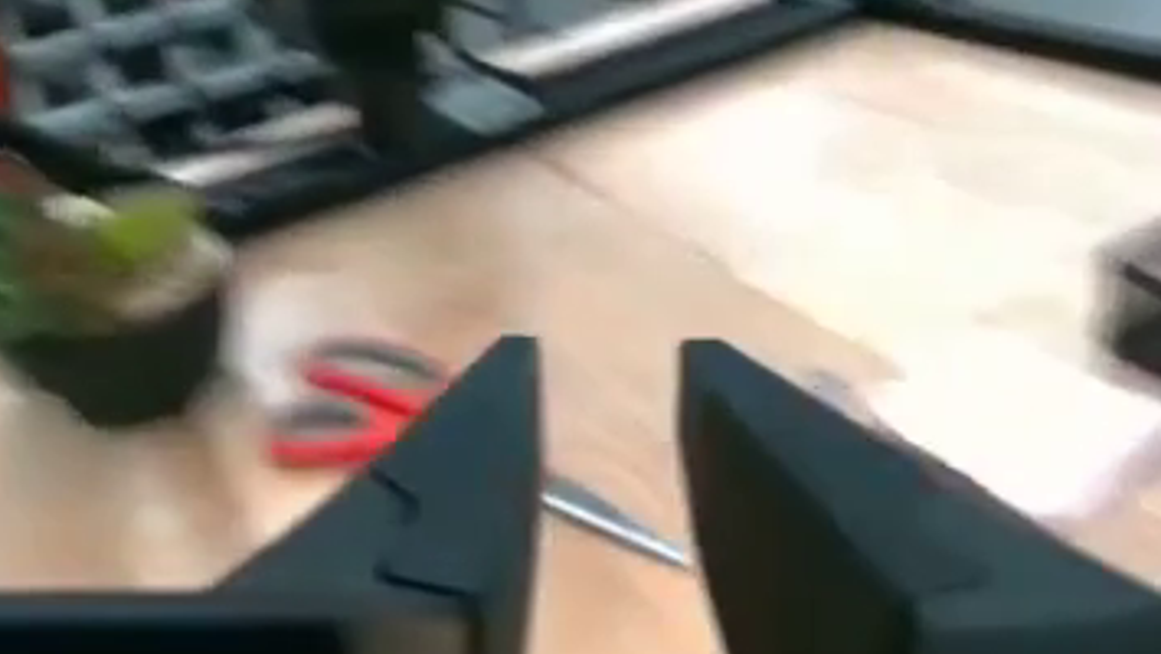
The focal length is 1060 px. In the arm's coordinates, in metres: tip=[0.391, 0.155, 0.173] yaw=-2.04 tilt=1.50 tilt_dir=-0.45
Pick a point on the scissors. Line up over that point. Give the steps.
Scissors: at (354, 403)
Going straight down, the gripper lands: below the picture
Offset right in the picture: about -0.110 m
Offset up in the picture: about 0.261 m
Picture right, in the arm's axes = (cos(yaw), sin(yaw)) = (cos(-2.04), sin(-2.04)) = (-0.452, -0.892)
Picture up, in the arm's axes = (-sin(yaw), cos(yaw)) = (0.892, -0.452)
Move = offset right * picture right + offset up * picture up = -0.110 * (-0.452, -0.892) + 0.261 * (0.892, -0.452) = (0.283, -0.020) m
New position = tip + move = (0.391, 0.155) + (0.283, -0.020) = (0.674, 0.135) m
Length of the move = sqrt(0.283^2 + (-0.020)^2) = 0.284 m
Lined up already (within 0.02 m)? 0.284 >= 0.02, so no
